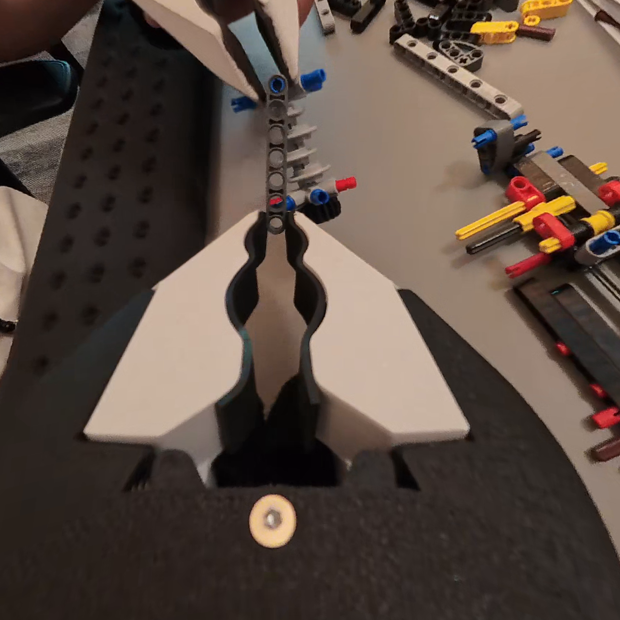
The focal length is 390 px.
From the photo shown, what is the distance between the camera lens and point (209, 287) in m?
0.094

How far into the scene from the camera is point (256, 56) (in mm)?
241

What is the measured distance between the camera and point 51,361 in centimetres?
17.5

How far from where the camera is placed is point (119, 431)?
6.5 centimetres

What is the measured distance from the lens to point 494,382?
7.8 centimetres

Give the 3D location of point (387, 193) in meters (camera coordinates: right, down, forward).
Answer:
(0.039, -0.060, 0.191)

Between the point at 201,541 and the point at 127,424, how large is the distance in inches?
0.97

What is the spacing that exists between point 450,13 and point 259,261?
212 millimetres

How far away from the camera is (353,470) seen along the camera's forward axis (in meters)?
0.063

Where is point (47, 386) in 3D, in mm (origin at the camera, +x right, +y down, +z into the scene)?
(-49, 14, 71)

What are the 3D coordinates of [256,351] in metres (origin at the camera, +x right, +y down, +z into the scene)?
(-0.025, 0.017, 0.179)

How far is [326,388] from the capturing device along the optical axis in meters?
0.074

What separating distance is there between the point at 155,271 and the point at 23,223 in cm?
17.0

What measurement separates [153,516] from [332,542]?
0.023 meters

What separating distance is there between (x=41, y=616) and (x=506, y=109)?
0.229 metres

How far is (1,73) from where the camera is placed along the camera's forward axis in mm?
341

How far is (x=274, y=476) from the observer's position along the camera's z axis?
162 millimetres

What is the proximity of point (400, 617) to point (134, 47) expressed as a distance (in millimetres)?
321
